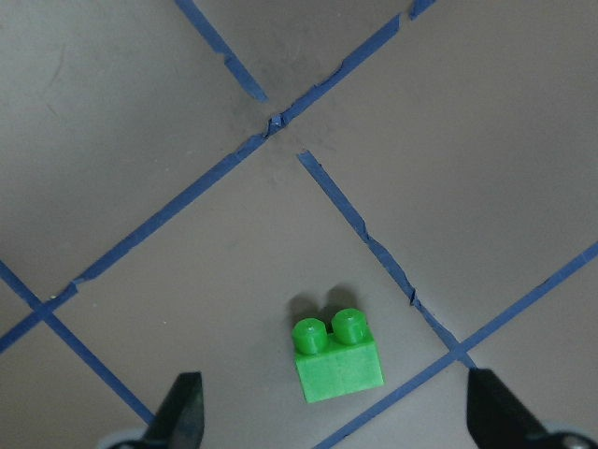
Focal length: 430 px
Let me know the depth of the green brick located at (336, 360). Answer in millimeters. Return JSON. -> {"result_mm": 323}
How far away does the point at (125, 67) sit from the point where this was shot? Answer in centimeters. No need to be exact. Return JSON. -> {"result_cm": 31}
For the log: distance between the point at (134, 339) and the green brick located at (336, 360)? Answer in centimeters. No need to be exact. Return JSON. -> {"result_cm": 17}
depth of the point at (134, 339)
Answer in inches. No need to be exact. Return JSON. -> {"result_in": 14}
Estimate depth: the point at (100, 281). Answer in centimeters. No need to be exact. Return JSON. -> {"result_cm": 34}
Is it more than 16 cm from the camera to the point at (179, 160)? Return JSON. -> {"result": true}
